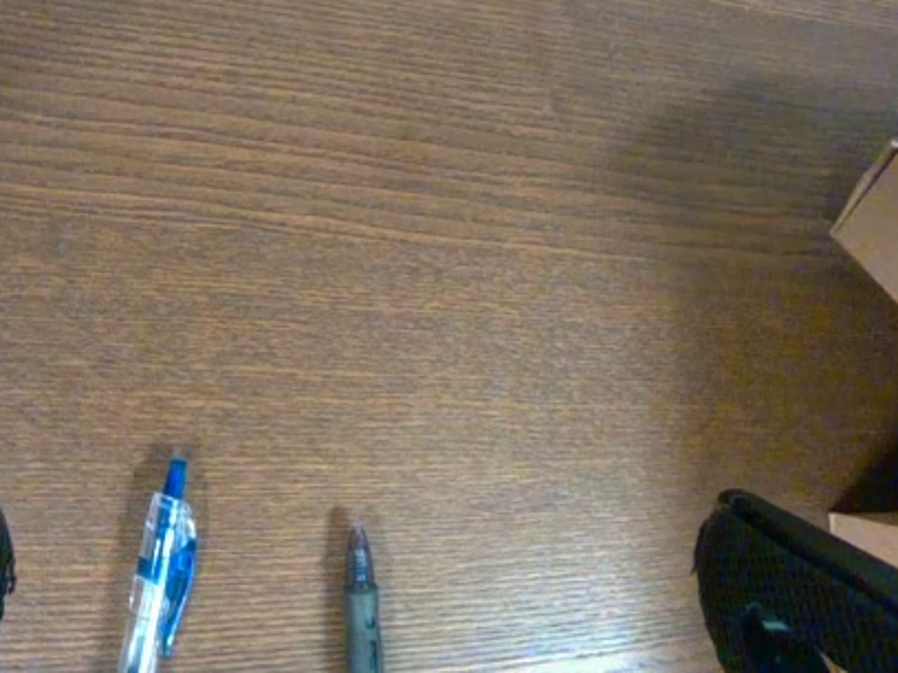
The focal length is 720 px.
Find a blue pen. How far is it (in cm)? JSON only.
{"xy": [166, 575], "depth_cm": 20.3}
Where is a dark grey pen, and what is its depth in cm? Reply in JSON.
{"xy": [359, 592], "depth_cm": 21.7}
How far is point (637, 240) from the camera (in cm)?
25.9
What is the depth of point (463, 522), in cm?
23.1
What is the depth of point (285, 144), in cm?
23.6
